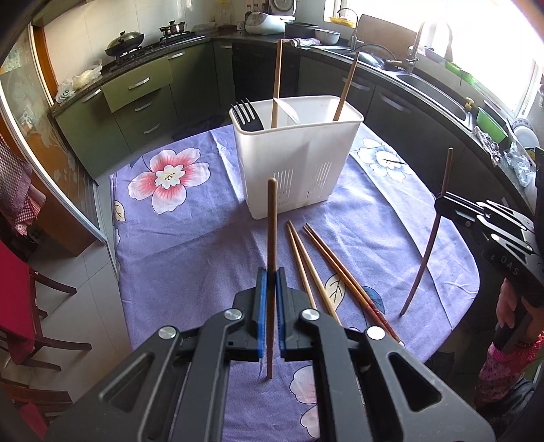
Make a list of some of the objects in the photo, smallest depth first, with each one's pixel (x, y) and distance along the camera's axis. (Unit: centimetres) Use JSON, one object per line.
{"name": "black fork", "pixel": [248, 120], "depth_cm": 21.4}
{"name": "white plastic basket", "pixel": [307, 159], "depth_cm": 23.2}
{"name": "stainless steel sink", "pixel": [363, 57], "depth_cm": 71.7}

